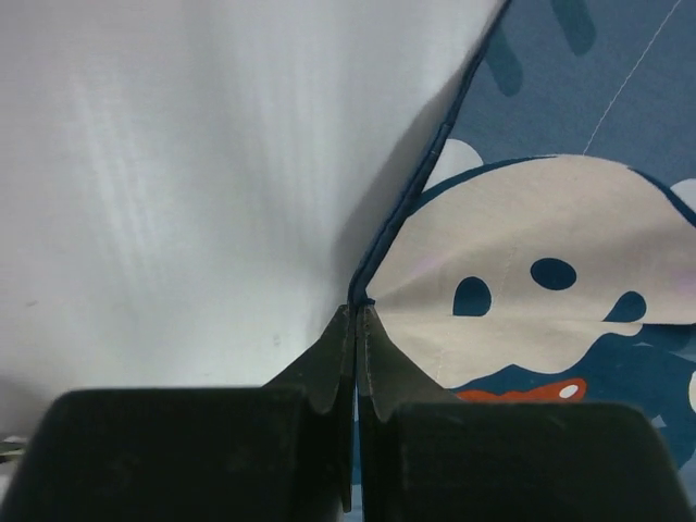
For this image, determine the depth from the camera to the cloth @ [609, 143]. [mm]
138 millimetres
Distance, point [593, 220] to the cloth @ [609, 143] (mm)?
27 millimetres
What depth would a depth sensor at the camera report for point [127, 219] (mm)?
131 millimetres
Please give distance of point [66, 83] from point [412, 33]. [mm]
92 millimetres
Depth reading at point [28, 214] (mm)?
126 millimetres
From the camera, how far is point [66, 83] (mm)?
109 millimetres
